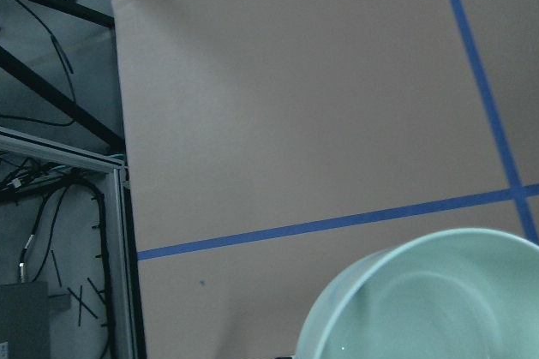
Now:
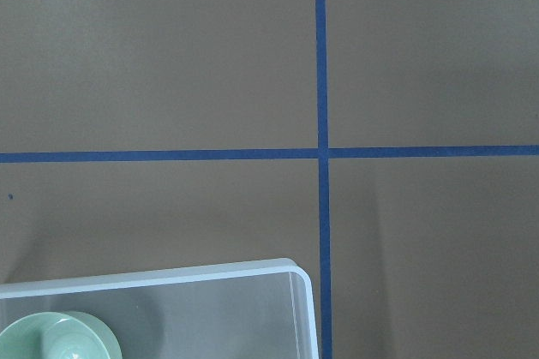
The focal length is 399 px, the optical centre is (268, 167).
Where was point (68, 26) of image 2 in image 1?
[228, 117]
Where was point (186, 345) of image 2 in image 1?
out of view
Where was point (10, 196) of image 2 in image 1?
[202, 283]
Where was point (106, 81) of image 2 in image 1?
[271, 160]
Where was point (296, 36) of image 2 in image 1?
[455, 77]
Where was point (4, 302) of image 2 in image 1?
out of view
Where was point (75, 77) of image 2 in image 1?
[243, 162]
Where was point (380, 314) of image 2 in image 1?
out of view
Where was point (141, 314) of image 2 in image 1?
out of view
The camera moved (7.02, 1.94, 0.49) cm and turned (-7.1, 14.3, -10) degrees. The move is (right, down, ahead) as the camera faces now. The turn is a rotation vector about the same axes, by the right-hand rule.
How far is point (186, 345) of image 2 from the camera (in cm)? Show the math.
Match in image 1: out of view, so can't triangulate
Depth by eye ≈ 38.4 cm
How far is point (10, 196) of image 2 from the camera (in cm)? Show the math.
Match in image 1: (202, 283)
Lens distortion: small
With the camera's turn undone = (202, 283) rotated by (7.1, -14.3, 10) degrees = (80, 215)
Disparity in x = 80 − 10 = 70 px
Pixels from centre = 80 − 268 = -188 px
Depth = (focal length × move right − pixels from centre × move ahead) / disparity = (399 × 7.02 − (-188) × 0.49) / 70 = (2800.98 − (-92.12)) / 70 = 2893.1 / 70 = 41.3 cm
